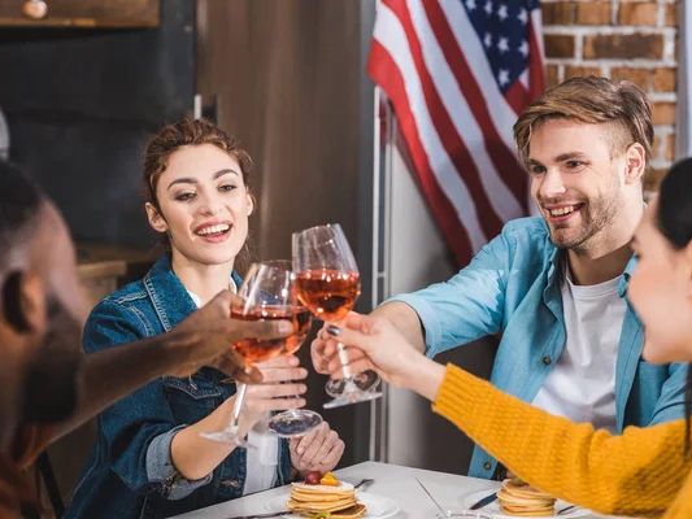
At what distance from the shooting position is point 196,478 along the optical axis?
5.89ft

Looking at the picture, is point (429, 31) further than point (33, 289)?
Yes

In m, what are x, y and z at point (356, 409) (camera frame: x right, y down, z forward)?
(0.03, 0.44, 3.11)

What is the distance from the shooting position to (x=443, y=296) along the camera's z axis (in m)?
2.45

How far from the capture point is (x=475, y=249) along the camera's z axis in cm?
321

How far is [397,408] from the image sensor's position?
10.5 feet

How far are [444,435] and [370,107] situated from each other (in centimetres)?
107

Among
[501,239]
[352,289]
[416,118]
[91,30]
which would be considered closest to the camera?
[352,289]

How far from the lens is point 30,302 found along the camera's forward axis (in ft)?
3.55

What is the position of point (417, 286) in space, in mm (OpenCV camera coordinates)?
(216, 81, 3207)

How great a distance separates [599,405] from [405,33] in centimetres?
128

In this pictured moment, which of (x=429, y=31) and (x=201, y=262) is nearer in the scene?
(x=201, y=262)

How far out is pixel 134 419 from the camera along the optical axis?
73.0 inches

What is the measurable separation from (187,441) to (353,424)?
4.65 feet

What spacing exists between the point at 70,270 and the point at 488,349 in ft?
7.59

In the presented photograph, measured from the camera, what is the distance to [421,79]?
3105mm

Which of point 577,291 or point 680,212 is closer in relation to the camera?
point 680,212

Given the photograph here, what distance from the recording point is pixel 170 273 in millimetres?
2089

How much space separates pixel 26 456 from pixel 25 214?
11.3 inches

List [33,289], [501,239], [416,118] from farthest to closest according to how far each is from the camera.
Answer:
1. [416,118]
2. [501,239]
3. [33,289]

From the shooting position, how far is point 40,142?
13.5ft

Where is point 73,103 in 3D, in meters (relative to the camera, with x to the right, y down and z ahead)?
(-1.02, -0.59, 3.96)

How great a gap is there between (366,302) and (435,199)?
14.9 inches
